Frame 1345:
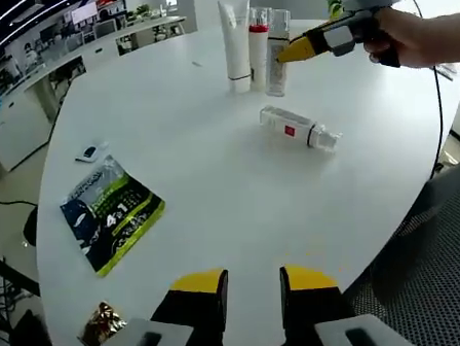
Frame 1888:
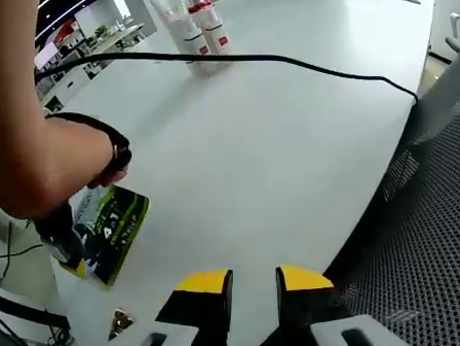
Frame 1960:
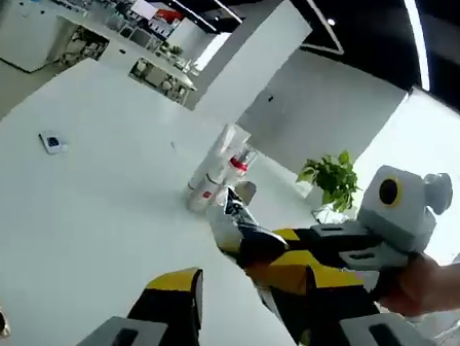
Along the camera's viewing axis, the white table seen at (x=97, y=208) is 10.5 in out.
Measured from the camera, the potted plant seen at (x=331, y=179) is 43.7 in away.
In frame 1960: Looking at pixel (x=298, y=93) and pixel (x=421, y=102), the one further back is pixel (x=298, y=93).
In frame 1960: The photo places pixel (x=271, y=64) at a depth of 109.3 in.
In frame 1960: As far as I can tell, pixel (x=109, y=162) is 14.4 in from the camera.
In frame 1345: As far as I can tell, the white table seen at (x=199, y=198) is 9.6 in from the camera.
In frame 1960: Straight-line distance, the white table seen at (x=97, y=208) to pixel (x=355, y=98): 128.9 in.
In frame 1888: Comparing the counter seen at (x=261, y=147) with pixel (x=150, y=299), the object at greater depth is the counter seen at (x=261, y=147).
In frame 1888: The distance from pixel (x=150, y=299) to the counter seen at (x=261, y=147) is 7.6 in.
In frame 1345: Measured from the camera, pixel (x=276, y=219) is 8.4 in away.
